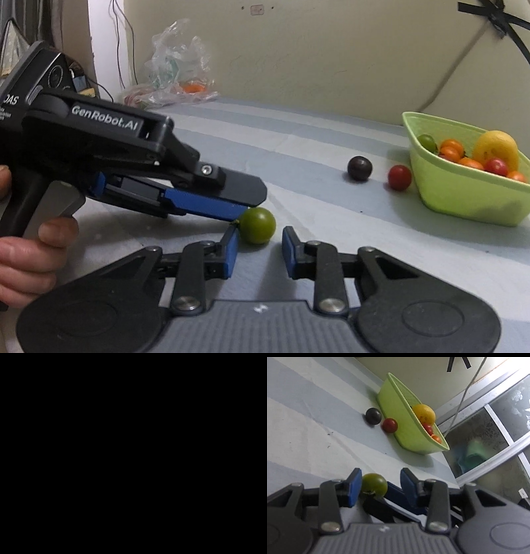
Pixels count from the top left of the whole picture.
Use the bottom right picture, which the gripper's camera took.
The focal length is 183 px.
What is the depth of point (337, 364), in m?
0.32
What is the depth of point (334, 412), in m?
0.22
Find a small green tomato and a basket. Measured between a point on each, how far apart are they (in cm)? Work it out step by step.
Small green tomato: at (374, 484), depth ≈ 16.0 cm
Basket: at (399, 414), depth ≈ 32.1 cm
Offset in the image plane ≈ 8.5 cm
Depth offset = 32.1 - 16.0 = 16.1 cm
Total distance = √(offset in the image plane² + depth offset²) = √(8.5² + 16.1²) = 18.2 cm
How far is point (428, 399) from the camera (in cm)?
71.1
